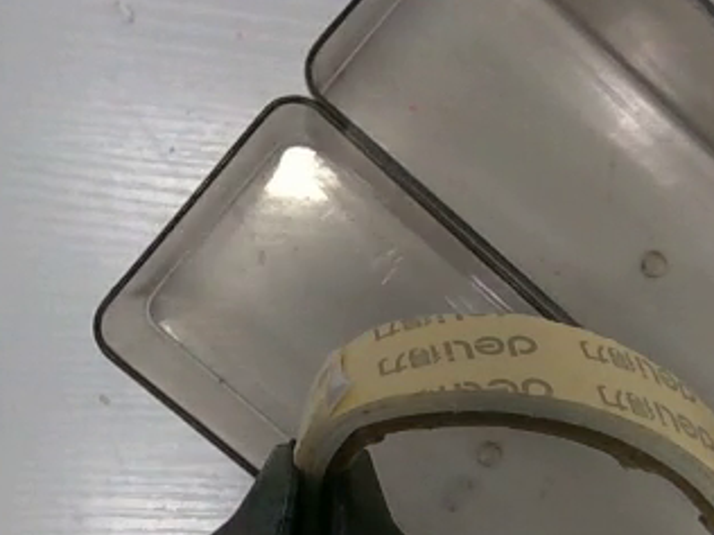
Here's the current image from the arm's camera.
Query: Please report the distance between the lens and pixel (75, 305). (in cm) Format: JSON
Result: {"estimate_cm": 26.5}
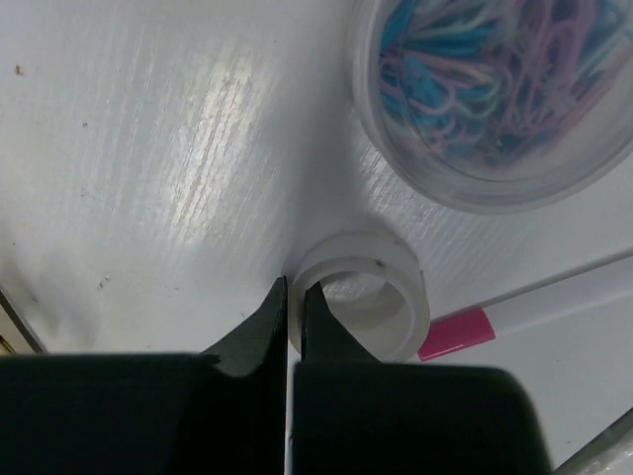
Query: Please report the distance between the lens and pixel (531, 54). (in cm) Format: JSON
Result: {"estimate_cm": 10.7}
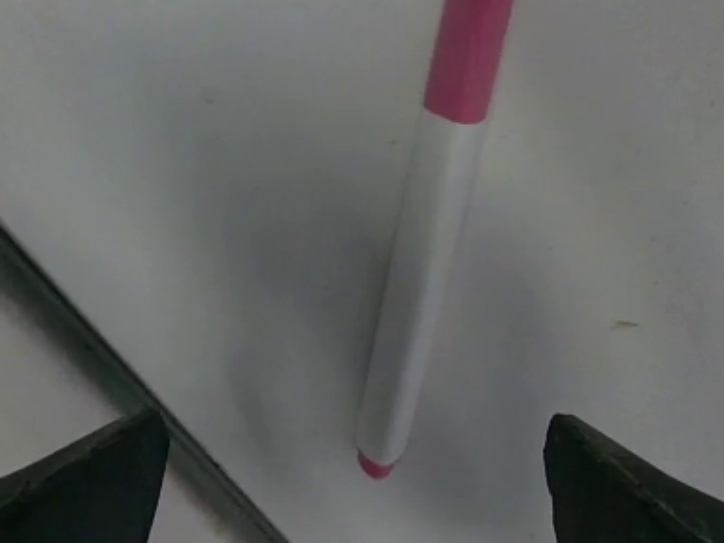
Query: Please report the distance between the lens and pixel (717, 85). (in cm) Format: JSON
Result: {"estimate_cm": 15.0}
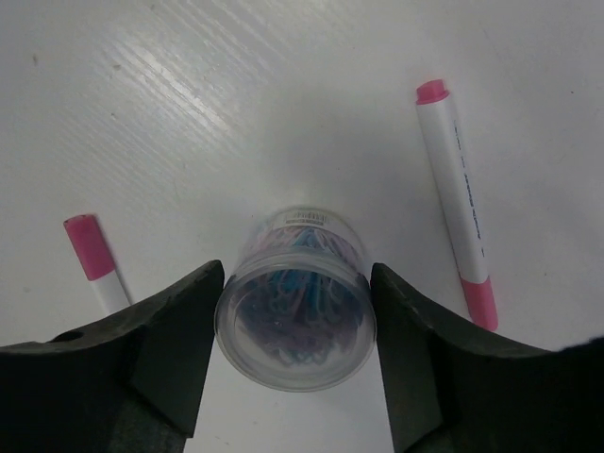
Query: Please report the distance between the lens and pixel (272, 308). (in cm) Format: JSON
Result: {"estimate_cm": 13.0}
